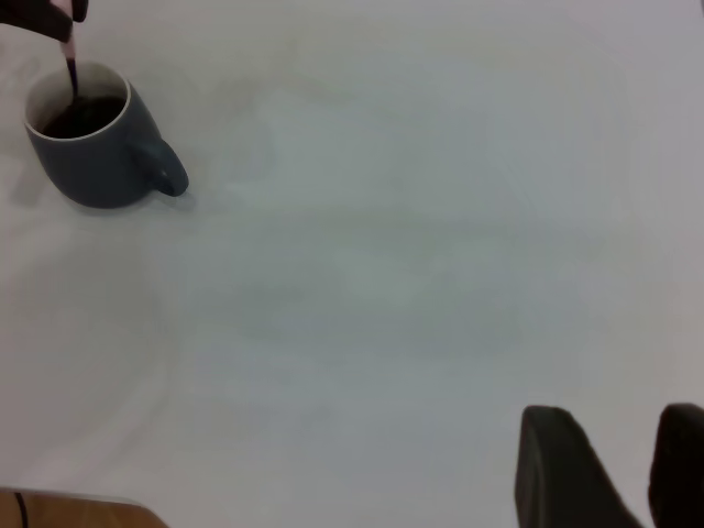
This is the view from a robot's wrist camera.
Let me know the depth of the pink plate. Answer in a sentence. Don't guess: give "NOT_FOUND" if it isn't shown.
NOT_FOUND

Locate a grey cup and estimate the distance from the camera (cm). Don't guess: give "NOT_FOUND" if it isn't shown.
94,144, 49.8 centimetres

